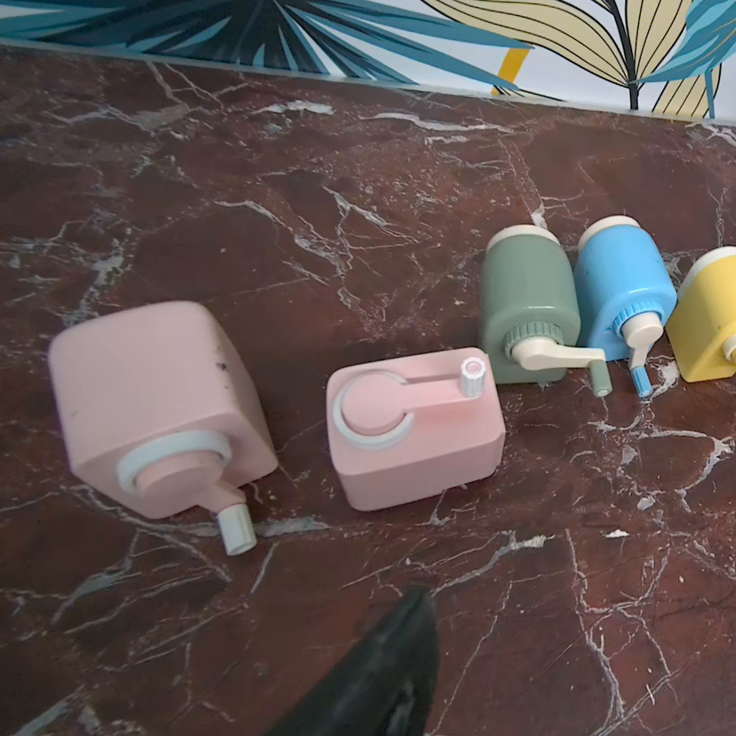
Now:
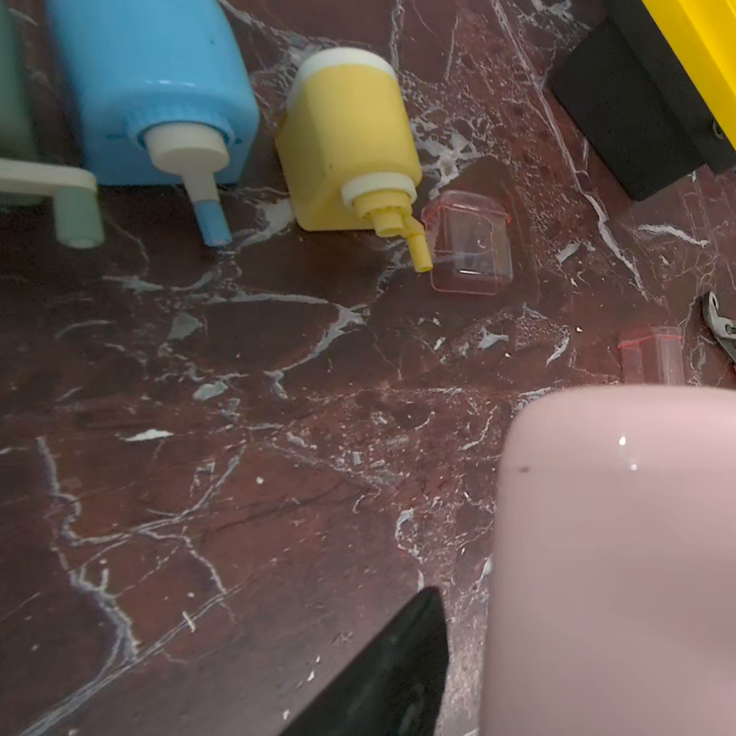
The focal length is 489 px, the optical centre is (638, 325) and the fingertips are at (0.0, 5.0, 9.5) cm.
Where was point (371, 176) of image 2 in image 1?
out of view
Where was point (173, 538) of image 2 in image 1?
[635, 618]
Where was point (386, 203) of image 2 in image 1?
out of view
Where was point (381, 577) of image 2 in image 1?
out of view
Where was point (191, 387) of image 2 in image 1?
[635, 500]
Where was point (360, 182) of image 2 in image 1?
out of view
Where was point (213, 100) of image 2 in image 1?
[659, 296]
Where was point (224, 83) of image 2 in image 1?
[665, 284]
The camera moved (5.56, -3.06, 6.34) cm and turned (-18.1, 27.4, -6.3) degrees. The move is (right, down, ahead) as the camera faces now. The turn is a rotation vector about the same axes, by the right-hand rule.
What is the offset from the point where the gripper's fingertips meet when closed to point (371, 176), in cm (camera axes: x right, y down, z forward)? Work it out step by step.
Match in image 1: out of view, so can't triangulate
Depth ~ 24.5 cm
Right of the camera ~ -13.4 cm
Down from the camera ~ -7.0 cm
Offset = (right, down, depth) - fingertips = (-13.4, -7.0, 24.5) - (0.0, 5.0, 9.5) = (-13.4, -12.0, 15.0) cm
Between the fingers? no
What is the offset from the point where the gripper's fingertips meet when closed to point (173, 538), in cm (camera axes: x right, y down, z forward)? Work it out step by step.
Match in image 1: (635, 618)
Lens distortion: small
Corrected for the turn = (635, 618) rotated by (18.1, -27.4, 6.3) degrees = (371, 444)
Parallax in x = 371 - 173 = 198 px
Pixels from centre = 371 - 638 = -267 px
Depth = (focal length * move right - pixels from centre * move ahead) / parallax = (489 * 5.56 - (-267) * 6.34) / 198 = (2718.84 - (-1692.78)) / 198 = 4411.62 / 198 = 22.3 cm
Right of the camera ~ -21.3 cm
Down from the camera ~ 9.1 cm
Offset = (right, down, depth) - fingertips = (-21.3, 9.1, 22.3) - (0.0, 5.0, 9.5) = (-21.3, 4.1, 12.8) cm
Between the fingers? no
